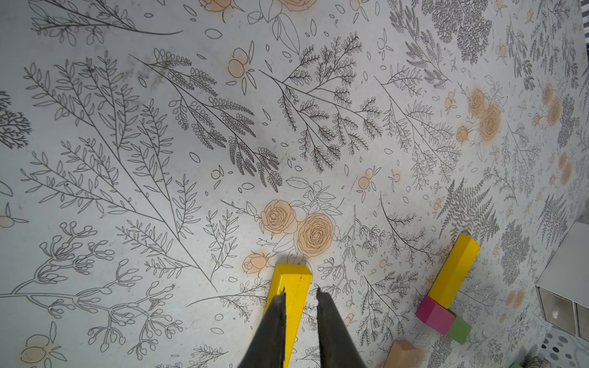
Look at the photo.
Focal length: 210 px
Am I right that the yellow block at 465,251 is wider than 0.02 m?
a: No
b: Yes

b

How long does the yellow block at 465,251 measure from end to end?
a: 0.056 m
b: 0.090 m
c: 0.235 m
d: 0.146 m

b

